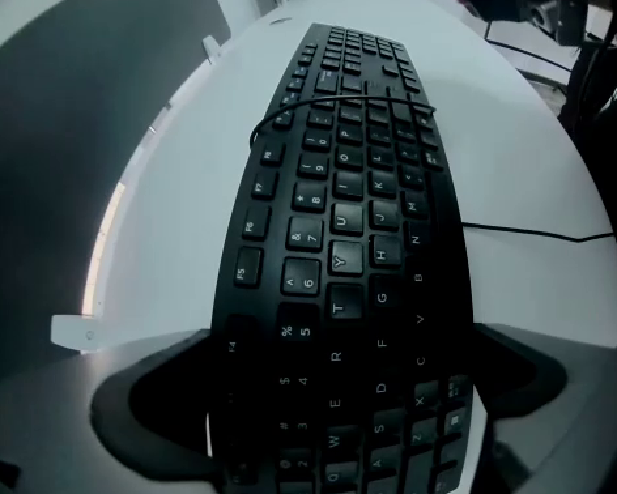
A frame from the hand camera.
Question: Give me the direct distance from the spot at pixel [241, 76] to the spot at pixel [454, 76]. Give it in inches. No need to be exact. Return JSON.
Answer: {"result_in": 13}

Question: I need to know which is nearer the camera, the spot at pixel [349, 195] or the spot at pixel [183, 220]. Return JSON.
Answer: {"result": "spot at pixel [349, 195]"}

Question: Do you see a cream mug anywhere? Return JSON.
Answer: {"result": false}

